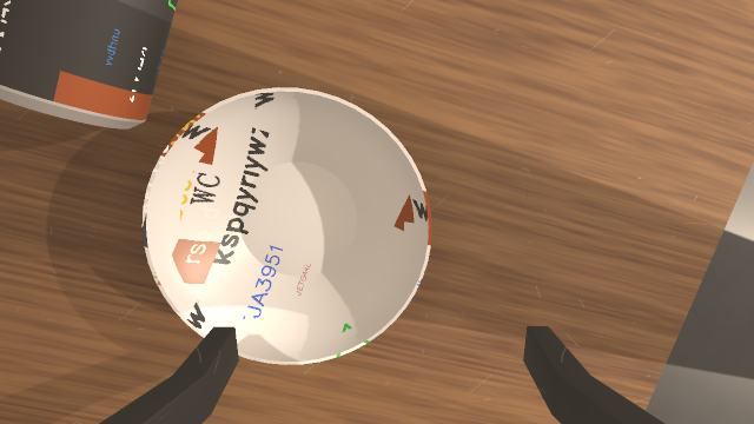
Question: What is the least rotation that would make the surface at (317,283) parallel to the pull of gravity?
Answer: about 55 deg

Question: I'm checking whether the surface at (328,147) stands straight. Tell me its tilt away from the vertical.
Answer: about 53 deg

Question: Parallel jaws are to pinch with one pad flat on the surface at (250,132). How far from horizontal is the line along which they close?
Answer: about 49 deg

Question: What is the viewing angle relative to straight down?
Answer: about 12 deg

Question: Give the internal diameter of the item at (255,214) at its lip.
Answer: about 4.3 in

